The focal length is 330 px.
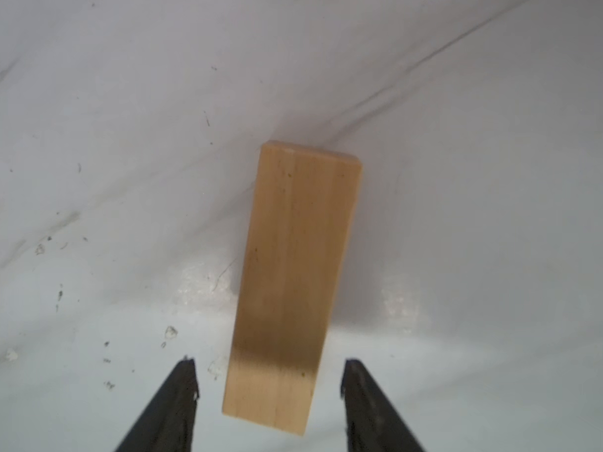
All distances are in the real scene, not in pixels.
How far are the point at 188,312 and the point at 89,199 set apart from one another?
0.171 feet

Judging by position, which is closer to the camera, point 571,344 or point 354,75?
point 354,75

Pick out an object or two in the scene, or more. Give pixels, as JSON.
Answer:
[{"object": "pale block", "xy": [291, 279]}]

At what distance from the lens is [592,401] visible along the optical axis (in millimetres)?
126

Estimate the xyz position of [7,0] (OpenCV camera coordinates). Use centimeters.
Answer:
(-9.5, -6.8, 9.1)

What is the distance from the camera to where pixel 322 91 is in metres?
0.098

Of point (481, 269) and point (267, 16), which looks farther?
point (481, 269)

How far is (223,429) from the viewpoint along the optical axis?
0.450 ft

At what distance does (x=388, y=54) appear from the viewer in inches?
3.75

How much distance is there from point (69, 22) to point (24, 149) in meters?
0.044

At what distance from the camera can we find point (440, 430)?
0.133 metres

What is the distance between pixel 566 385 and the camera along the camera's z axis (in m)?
0.125

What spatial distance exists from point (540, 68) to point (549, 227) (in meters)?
0.044

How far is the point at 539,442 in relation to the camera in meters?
0.132

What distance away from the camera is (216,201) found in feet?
0.359

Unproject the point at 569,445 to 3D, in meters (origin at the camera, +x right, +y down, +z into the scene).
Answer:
(0.090, 0.069, 0.132)

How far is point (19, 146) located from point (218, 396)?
0.113 metres

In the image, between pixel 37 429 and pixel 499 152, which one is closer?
pixel 499 152
